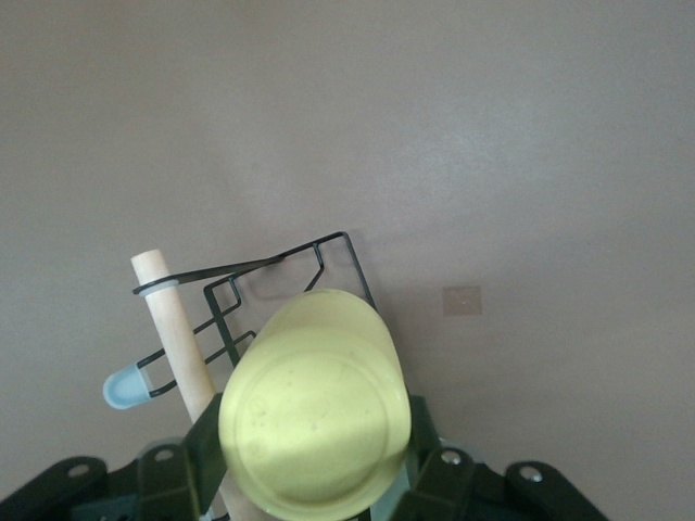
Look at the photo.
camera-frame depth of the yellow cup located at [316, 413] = 12.3 cm
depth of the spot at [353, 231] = 34.4 cm
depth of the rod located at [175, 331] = 17.7 cm
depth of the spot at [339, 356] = 12.6 cm
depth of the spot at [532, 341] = 33.0 cm
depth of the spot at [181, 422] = 37.4 cm
